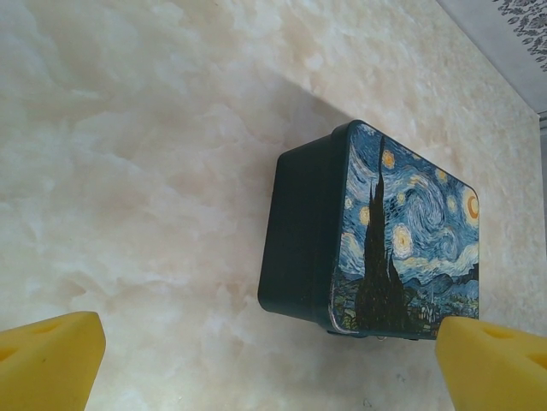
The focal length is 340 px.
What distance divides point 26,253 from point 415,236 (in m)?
0.232

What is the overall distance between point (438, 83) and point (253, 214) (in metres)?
0.350

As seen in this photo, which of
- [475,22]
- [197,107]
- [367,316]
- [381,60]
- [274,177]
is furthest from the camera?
[475,22]

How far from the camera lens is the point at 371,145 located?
21.4 cm

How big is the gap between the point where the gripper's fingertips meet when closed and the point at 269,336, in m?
0.159

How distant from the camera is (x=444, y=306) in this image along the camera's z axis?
24.4 cm

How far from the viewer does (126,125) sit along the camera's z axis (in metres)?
0.201

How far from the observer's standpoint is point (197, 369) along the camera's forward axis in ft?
0.684

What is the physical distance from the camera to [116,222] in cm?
19.2

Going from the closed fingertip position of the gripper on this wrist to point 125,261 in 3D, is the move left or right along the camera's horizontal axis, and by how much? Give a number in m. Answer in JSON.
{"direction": "left", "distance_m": 0.082}

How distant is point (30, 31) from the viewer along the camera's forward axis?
17.8cm

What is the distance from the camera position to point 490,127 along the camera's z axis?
526mm

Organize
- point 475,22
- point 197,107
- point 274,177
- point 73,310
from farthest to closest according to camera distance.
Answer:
point 475,22
point 274,177
point 197,107
point 73,310

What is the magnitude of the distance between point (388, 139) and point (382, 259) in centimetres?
8.1

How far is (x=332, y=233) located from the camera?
0.191 m

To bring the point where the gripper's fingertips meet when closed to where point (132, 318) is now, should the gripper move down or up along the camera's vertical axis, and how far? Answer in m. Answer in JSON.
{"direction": "down", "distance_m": 0.029}

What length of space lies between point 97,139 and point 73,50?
51mm

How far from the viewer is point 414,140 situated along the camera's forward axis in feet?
1.271

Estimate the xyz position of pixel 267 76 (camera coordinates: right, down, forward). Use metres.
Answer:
(-0.001, -0.106, 0.270)

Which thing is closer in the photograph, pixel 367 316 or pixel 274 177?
pixel 367 316

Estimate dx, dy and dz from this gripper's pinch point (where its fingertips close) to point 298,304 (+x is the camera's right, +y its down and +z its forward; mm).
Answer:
(18, 23, 107)

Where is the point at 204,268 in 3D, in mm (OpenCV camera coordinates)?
(-41, 39, 220)

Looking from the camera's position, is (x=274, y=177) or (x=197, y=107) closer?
(x=197, y=107)

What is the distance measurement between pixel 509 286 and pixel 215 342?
48.7cm

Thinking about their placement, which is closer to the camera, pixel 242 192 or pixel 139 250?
pixel 139 250

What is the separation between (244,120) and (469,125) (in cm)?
38.8

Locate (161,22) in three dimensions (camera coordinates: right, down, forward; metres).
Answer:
(-0.071, -0.123, 0.222)
